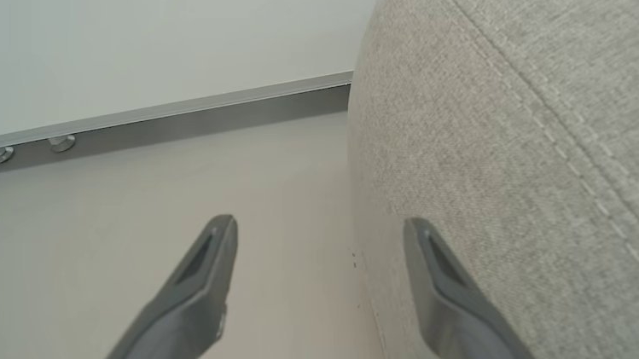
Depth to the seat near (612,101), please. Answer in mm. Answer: 113
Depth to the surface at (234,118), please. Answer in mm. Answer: 662
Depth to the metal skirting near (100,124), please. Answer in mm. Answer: 588
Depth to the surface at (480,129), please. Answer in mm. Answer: 141
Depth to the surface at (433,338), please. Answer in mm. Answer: 85
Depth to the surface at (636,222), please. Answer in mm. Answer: 97
